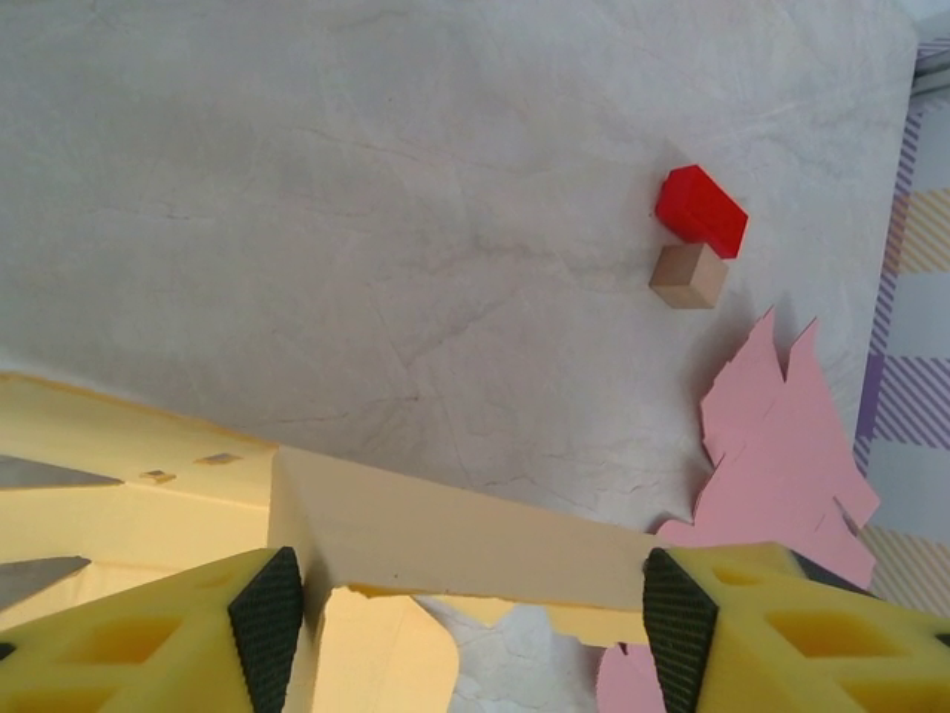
Q: Tapping the small wooden cube @ (690, 274) on its left edge sends it which way, toward the centre or away from the centre of the image?
A: away from the centre
Q: If the left side of the image is trimmed away right up to the gripper, is the small wooden cube @ (690, 274) removed?
A: no
